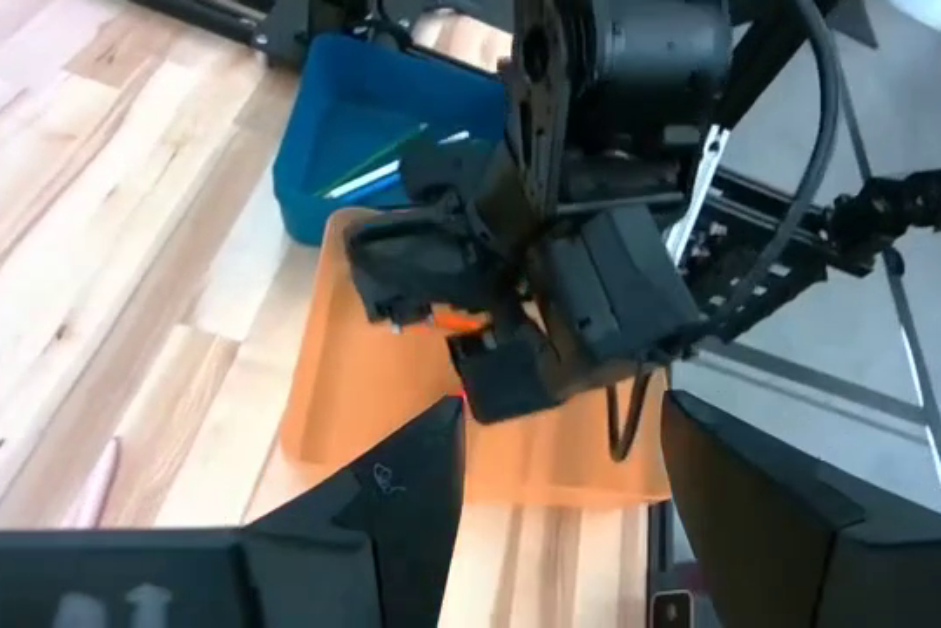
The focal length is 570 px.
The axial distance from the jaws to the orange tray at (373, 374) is 27.6 centimeters.
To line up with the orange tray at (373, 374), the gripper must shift left.
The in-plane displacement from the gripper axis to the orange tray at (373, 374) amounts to 11.0 centimeters to the left and 12.3 centimeters down.
